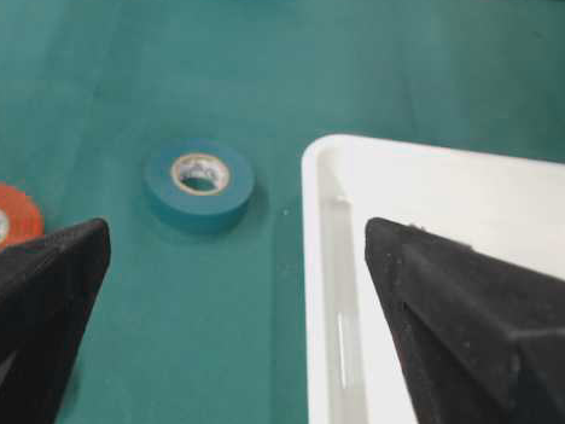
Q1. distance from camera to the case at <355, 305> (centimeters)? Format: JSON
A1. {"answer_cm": 46.5}

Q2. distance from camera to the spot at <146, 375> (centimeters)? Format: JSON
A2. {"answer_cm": 40.9}

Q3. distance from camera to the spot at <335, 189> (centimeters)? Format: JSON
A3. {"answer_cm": 51.3}

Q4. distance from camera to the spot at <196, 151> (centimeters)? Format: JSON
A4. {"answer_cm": 50.6}

